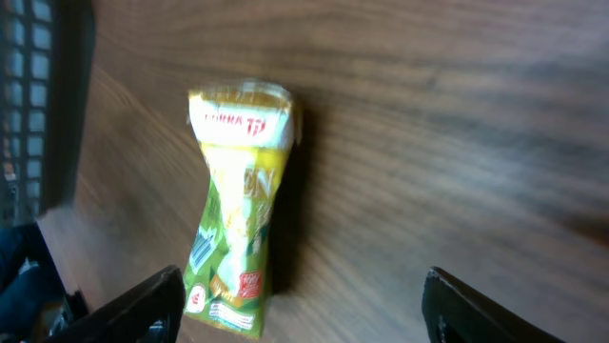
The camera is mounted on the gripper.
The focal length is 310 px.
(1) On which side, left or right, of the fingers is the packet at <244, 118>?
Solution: Left
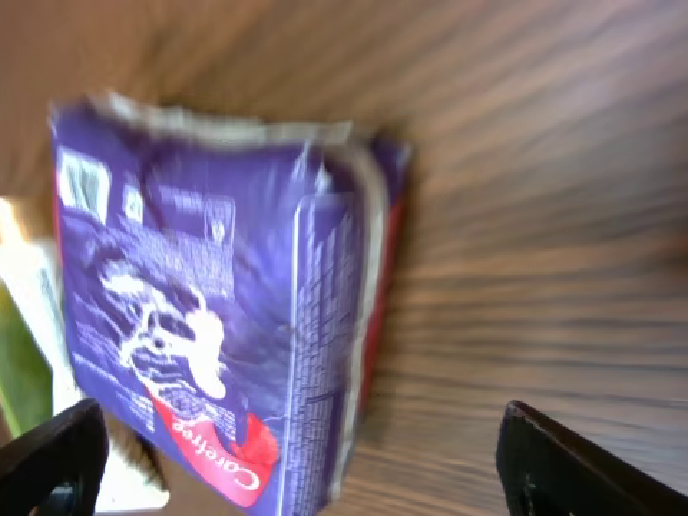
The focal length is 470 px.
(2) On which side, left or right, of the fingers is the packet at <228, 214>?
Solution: Left
